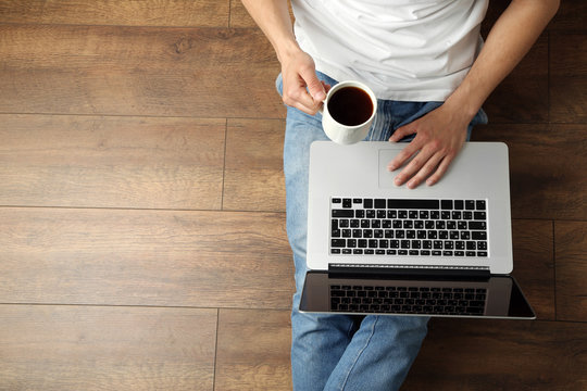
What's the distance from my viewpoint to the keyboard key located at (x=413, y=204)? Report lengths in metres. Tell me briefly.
Depth: 1.33 m.
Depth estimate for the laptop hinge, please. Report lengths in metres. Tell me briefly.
Approximately 1.32 m.
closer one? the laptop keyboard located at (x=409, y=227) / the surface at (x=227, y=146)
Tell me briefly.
Pretty sure it's the laptop keyboard located at (x=409, y=227).
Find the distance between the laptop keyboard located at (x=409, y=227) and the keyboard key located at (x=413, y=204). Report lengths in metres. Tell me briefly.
approx 0.04 m
